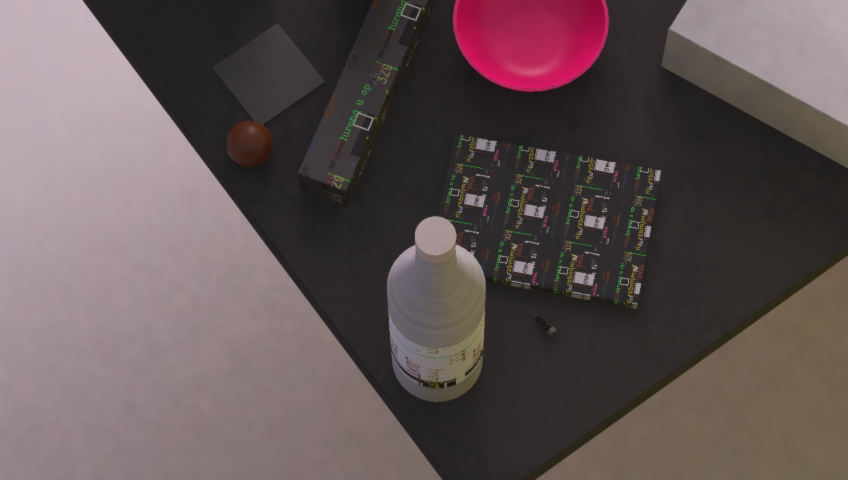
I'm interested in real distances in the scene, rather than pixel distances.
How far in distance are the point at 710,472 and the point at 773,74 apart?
2.312ft

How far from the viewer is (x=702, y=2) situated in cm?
211.5

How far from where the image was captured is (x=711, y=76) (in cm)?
214.1

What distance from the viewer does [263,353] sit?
273.1 centimetres

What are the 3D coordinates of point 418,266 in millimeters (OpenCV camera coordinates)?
(-4, 20, 1848)

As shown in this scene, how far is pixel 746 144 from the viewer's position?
7.071 ft

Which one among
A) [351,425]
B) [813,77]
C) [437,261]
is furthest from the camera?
[351,425]

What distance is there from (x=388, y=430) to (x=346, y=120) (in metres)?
0.654

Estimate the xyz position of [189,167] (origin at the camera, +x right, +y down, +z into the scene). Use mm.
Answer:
(-263, -81, 2805)

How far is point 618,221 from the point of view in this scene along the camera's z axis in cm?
212.0

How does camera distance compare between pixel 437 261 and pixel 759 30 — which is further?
pixel 759 30

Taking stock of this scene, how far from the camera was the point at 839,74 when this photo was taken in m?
2.092

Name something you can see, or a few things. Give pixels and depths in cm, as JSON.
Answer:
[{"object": "book", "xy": [551, 218], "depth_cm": 212.1}, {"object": "bowl", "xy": [531, 39], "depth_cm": 218.6}]

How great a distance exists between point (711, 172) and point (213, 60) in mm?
444

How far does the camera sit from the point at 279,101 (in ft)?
7.122

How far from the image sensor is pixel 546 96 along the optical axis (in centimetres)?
217.2

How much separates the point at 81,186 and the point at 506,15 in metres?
0.770
